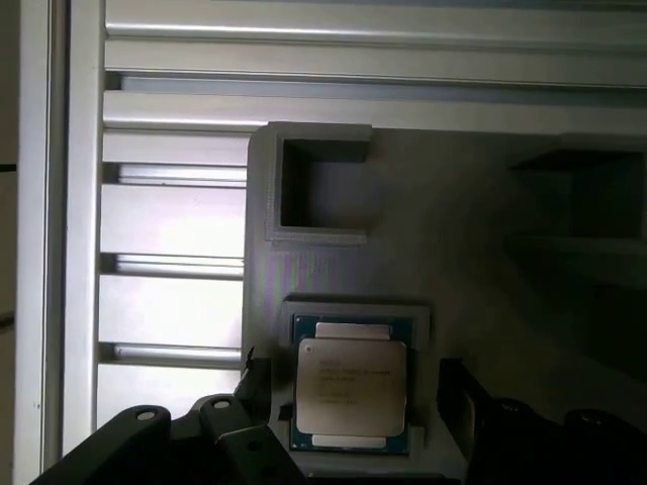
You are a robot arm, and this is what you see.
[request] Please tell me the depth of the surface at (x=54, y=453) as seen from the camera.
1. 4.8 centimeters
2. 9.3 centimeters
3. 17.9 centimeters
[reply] 3
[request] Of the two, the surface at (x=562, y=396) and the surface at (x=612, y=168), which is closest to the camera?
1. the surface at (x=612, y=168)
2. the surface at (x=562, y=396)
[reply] 1
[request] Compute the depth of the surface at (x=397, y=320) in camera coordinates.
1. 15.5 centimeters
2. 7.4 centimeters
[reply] 1
